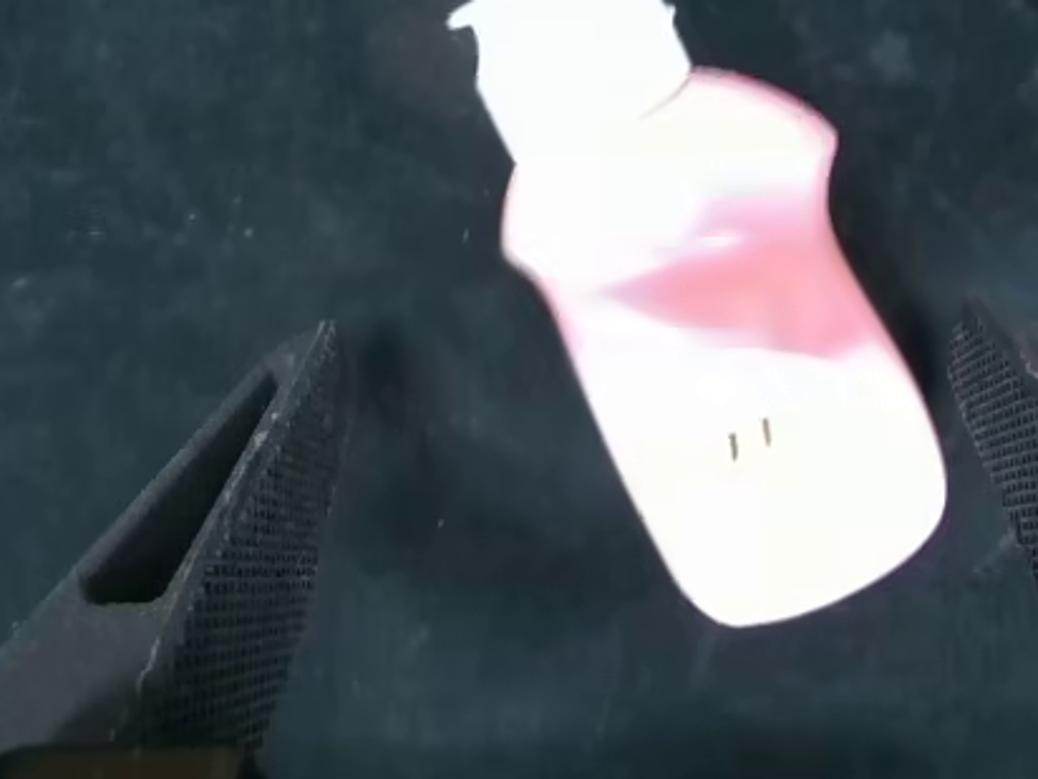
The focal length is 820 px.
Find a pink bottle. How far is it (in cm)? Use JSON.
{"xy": [711, 392], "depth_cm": 12.5}
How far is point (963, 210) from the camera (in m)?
0.149
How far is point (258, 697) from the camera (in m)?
0.090
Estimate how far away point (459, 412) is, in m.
0.153
